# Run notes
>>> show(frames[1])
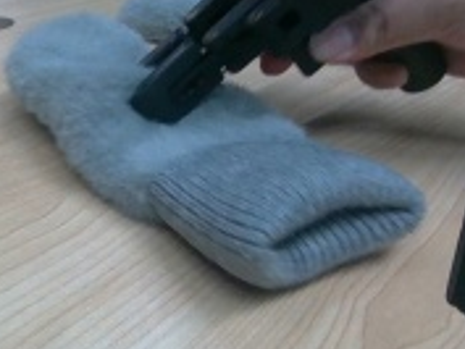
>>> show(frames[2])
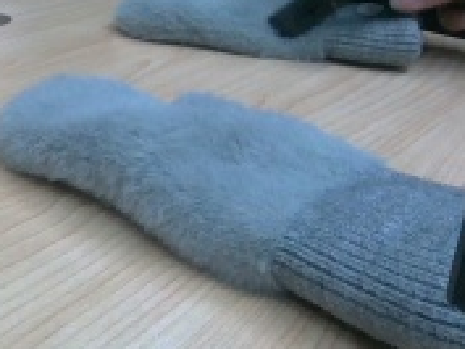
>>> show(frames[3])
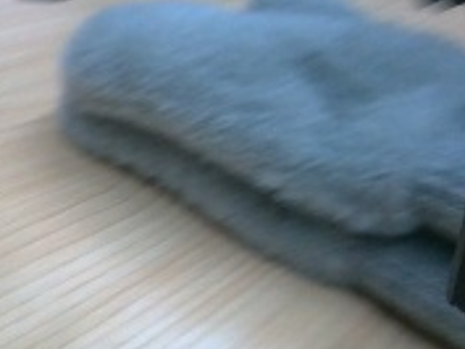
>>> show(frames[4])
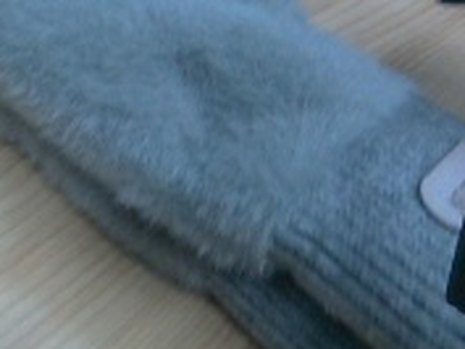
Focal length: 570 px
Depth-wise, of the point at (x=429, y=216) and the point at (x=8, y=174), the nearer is the point at (x=429, y=216).
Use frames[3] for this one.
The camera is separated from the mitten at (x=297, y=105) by 189 millimetres.
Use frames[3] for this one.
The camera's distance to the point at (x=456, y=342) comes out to 177 millimetres.
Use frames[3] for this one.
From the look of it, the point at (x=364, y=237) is 188 millimetres from the camera.
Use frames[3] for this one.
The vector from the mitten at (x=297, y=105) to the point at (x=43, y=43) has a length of 240 millimetres.
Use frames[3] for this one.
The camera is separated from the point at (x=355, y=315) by 188 millimetres.
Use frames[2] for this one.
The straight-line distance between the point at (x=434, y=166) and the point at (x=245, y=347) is 159 millimetres.
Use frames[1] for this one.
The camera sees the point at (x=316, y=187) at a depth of 196 millimetres.
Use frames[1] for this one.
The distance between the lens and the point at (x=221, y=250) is 191 millimetres.
